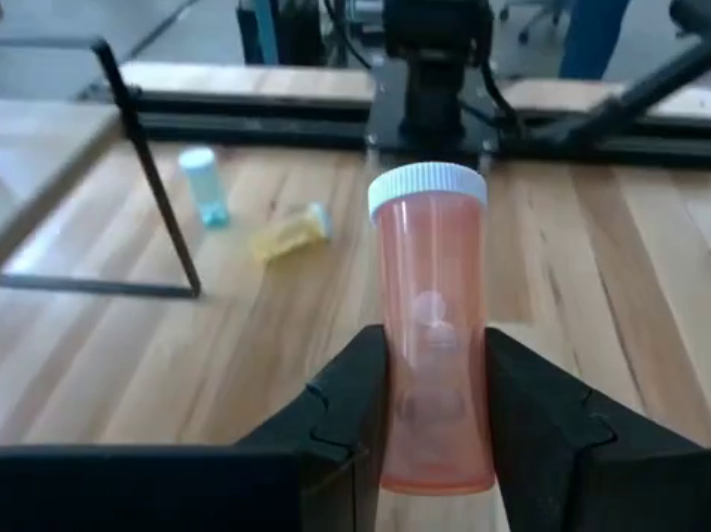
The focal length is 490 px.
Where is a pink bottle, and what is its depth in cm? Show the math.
Position in the image: (425, 195)
Opposite edges: (426, 163), (435, 493)
Size in pixels = √((435 - 426)² + (493 - 163)²) = 330 px
Physical size ≈ 6.5 cm
Distance = focal length × physical size / size in pixels = 490 × 6.5 / 330 = 9.7 cm
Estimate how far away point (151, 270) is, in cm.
36.3
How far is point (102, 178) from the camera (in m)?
0.447
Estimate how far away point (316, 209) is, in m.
0.381
